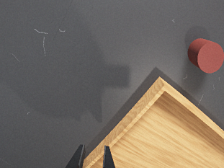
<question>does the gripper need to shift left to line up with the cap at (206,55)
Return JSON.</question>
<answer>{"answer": false}</answer>
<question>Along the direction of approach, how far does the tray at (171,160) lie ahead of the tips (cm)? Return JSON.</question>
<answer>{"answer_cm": 2.5}</answer>
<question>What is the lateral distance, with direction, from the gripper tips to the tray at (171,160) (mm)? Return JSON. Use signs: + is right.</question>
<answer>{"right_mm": 84}</answer>
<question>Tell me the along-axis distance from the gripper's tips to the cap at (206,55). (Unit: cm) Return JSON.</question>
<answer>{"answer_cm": 0.9}</answer>
